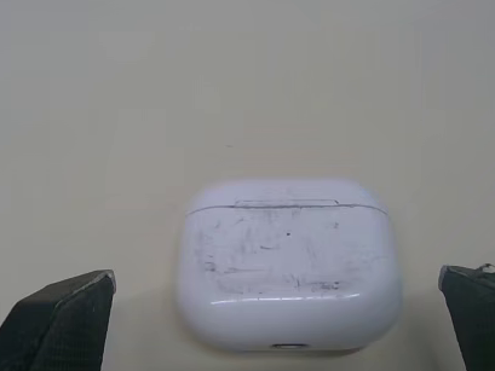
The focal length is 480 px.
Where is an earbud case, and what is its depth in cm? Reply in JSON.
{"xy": [287, 262], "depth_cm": 9.9}
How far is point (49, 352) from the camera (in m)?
0.067
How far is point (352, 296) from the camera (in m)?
0.097
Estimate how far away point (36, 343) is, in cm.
6.5
